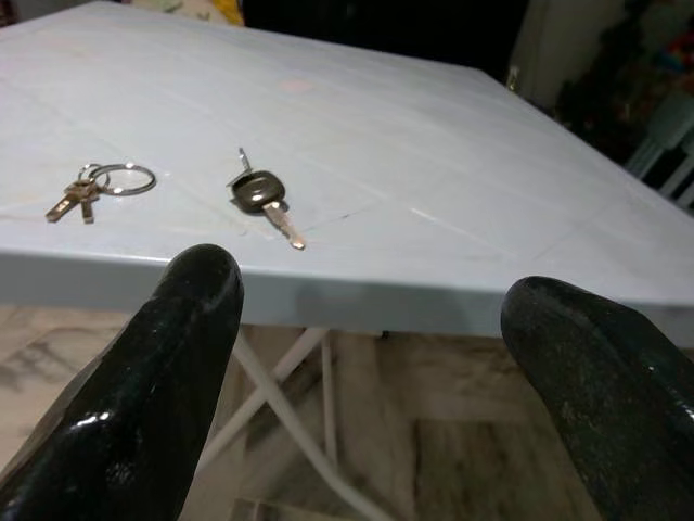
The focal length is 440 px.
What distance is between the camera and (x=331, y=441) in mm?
815

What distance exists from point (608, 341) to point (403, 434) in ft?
3.301

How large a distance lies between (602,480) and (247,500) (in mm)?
895

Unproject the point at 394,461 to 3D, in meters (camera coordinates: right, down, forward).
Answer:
(0.090, 0.433, 0.939)

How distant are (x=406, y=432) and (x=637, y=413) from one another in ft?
3.327

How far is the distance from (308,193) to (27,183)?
19.0cm

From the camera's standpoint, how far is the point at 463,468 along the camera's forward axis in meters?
0.950

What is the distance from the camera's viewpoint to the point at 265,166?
0.370 metres

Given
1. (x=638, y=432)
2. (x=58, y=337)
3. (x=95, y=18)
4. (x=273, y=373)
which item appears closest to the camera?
(x=638, y=432)

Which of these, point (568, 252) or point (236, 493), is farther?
point (236, 493)

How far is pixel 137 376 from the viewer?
59mm

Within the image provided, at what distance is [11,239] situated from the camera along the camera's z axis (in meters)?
0.249

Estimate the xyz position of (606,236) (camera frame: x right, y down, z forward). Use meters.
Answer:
(0.216, -0.019, 0.374)

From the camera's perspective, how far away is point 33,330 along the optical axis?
105.3 centimetres

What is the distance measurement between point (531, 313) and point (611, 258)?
0.297 meters

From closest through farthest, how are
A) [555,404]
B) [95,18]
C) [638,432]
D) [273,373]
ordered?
[638,432] → [555,404] → [273,373] → [95,18]

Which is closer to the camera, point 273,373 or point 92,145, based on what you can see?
point 92,145

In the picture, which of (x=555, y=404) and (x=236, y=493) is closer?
(x=555, y=404)

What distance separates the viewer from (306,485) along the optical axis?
0.858 m

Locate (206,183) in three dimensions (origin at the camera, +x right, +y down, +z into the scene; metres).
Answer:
(-0.109, -0.056, 0.331)

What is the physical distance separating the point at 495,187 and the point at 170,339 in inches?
15.57

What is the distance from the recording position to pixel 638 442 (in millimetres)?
63

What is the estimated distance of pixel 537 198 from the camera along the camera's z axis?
417mm
